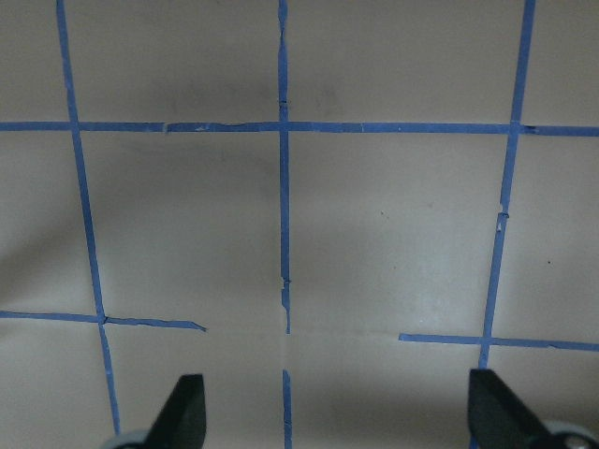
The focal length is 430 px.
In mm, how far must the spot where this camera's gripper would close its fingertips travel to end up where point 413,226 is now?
347

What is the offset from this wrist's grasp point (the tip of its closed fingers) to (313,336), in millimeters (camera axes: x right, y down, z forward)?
(0, 81, 372)

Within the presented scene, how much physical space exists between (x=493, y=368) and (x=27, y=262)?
0.591m

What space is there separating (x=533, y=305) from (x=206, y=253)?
384 mm

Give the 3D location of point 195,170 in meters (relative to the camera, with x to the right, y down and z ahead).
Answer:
(-0.124, -0.058, 0.490)

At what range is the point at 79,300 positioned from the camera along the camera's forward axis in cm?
54.9

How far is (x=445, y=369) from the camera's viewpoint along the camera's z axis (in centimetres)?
52.7

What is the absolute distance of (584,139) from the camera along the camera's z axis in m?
0.444

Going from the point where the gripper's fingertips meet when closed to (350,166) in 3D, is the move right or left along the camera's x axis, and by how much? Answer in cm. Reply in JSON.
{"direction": "right", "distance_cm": 3.9}

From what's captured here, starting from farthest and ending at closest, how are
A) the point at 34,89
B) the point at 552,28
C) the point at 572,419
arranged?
1. the point at 572,419
2. the point at 34,89
3. the point at 552,28

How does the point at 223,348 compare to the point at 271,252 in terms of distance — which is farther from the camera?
the point at 223,348

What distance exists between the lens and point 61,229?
52.5 cm

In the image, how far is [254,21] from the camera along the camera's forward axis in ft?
1.453

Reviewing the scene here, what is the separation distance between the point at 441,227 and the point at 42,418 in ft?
1.972

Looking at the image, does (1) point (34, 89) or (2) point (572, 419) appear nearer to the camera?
(1) point (34, 89)

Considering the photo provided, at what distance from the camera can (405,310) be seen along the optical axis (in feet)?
1.678

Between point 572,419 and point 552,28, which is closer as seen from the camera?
point 552,28

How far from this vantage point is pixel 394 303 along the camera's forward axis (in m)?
0.510

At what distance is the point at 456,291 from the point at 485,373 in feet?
1.254

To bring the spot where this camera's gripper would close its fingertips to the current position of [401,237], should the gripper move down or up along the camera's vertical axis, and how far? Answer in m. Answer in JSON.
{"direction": "up", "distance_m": 0.043}

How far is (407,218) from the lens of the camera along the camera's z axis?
1.582ft

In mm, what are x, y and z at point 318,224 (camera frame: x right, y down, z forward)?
(16, 2, 493)

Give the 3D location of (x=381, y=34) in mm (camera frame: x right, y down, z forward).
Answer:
(77, -189, 435)

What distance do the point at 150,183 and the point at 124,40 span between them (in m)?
0.155

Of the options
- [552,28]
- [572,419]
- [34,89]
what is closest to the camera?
[552,28]

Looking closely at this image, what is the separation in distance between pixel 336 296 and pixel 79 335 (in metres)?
0.341

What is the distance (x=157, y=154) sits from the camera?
1.605 feet
